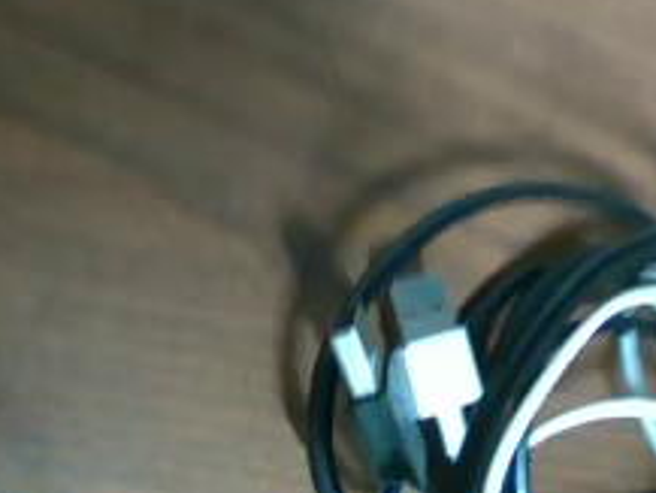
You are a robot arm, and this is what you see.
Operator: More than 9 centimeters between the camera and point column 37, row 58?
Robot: Yes.
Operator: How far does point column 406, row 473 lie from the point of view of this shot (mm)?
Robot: 179 millimeters.
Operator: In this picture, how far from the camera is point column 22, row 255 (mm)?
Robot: 167 millimeters.
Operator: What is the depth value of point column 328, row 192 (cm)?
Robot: 19.5 centimeters.
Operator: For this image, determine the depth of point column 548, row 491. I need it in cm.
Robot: 21.9 centimeters.
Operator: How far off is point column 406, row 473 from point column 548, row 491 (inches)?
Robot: 2.1 inches.
